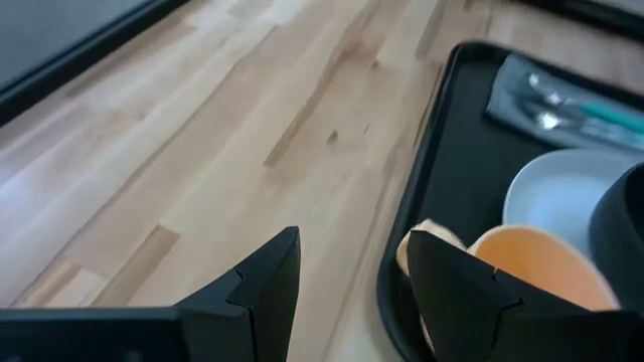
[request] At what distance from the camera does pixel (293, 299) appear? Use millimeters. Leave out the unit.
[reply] 92
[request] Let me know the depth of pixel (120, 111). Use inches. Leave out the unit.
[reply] 13
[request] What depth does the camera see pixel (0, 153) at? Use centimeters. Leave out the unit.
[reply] 28
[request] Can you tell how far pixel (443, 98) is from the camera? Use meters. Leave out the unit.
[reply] 0.39
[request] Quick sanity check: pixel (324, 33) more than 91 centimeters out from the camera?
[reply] no
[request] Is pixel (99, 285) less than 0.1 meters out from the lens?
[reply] no
